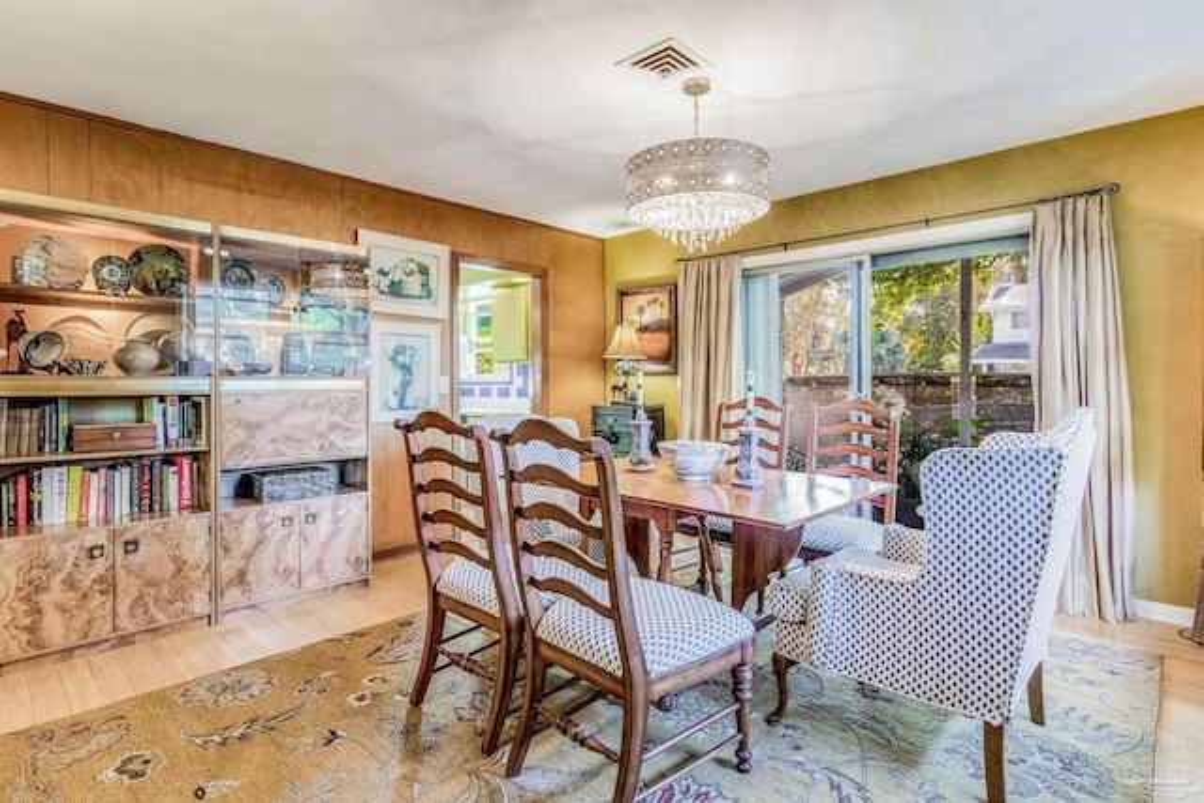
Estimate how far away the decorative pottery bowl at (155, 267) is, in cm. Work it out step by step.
Edges: (129, 268), (189, 268)
Actual span ≈ 28.7 cm
Span in pixels = 189 - 129 = 60 px
Focal length ≈ 640 px
Distance from the camera = focal length · actual span / span in pixels = 640 · 28.7 / 60 = 306.1 cm
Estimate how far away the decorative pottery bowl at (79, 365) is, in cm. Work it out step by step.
Edges: (57, 366), (106, 366)
Actual span ≈ 22.2 cm
Span in pixels = 106 - 57 = 49 px
Distance from the camera = focal length · actual span / span in pixels = 640 · 22.2 / 49 = 290.0 cm
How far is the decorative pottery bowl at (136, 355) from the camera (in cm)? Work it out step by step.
Edges: (112, 358), (159, 358)
Actual span ≈ 22.1 cm
Span in pixels = 159 - 112 = 47 px
Distance from the camera = focal length · actual span / span in pixels = 640 · 22.1 / 47 = 300.9 cm
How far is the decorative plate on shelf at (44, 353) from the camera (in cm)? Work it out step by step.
Edges: (18, 351), (64, 351)
Actual span ≈ 20.3 cm
Span in pixels = 64 - 18 = 46 px
Distance from the camera = focal length · actual span / span in pixels = 640 · 20.3 / 46 = 282.4 cm
